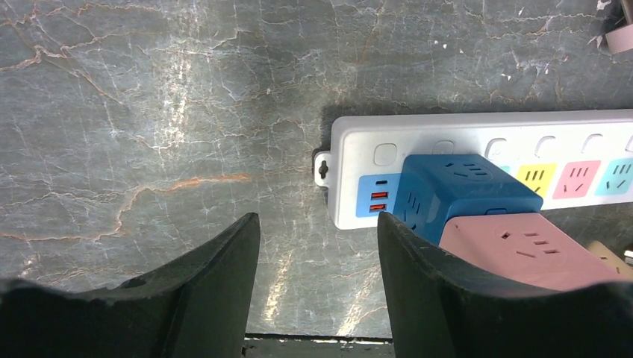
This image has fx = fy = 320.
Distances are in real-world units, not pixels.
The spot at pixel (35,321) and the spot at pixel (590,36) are 326mm apart.
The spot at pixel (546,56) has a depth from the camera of 234mm.
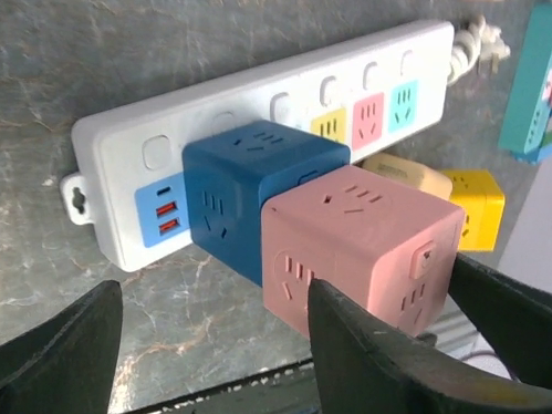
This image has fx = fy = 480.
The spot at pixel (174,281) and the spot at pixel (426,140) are 294mm apart.
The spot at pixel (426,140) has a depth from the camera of 479mm.
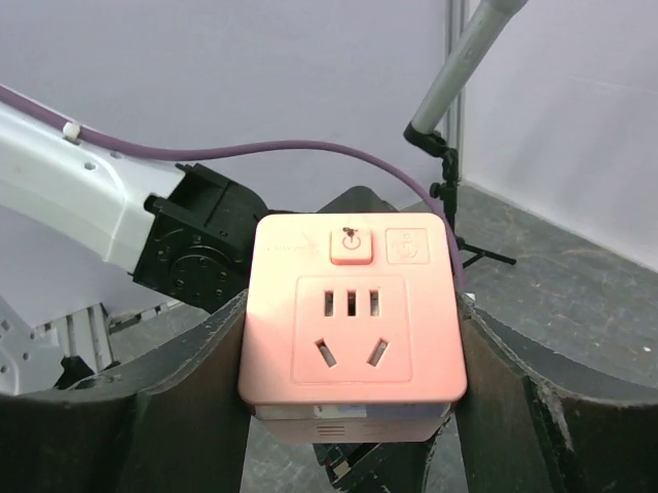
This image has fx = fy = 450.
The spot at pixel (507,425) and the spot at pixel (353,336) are 45mm apart.
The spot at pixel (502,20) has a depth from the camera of 439mm.
